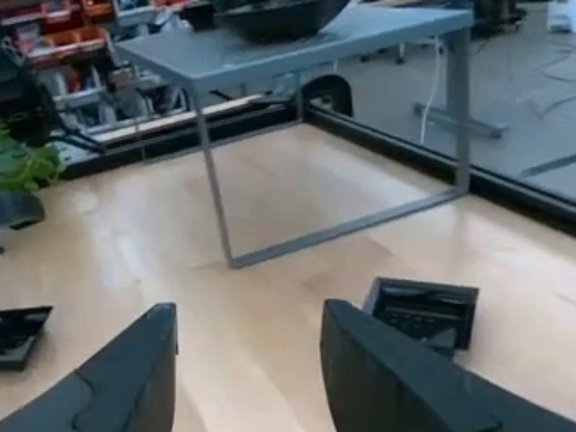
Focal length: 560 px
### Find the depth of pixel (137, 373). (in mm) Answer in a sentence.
Pixel (137, 373) appears at a camera distance of 70 millimeters.

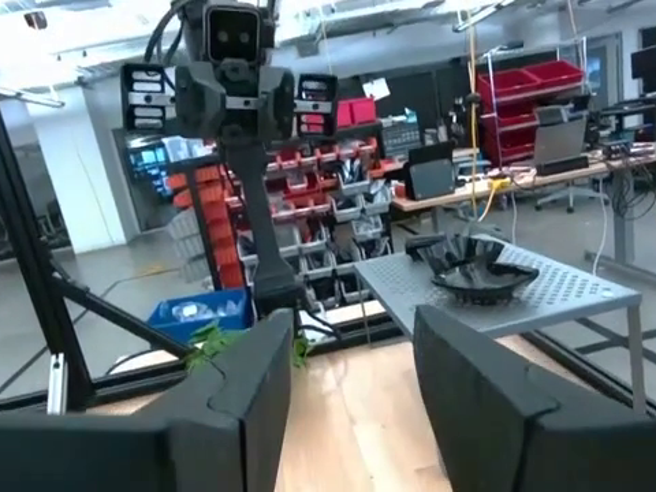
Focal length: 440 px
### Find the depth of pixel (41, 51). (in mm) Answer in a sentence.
Pixel (41, 51) appears at a camera distance of 3939 millimeters.

